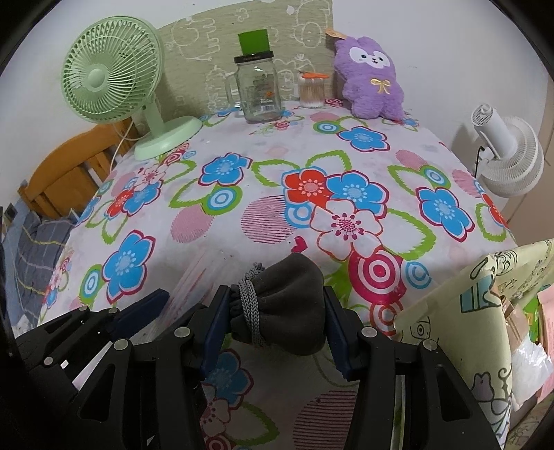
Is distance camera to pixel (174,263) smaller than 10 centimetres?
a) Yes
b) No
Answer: b)
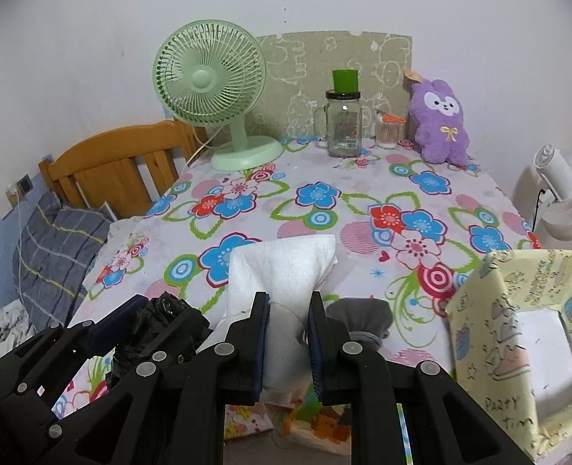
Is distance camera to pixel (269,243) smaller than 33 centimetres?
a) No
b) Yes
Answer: b)
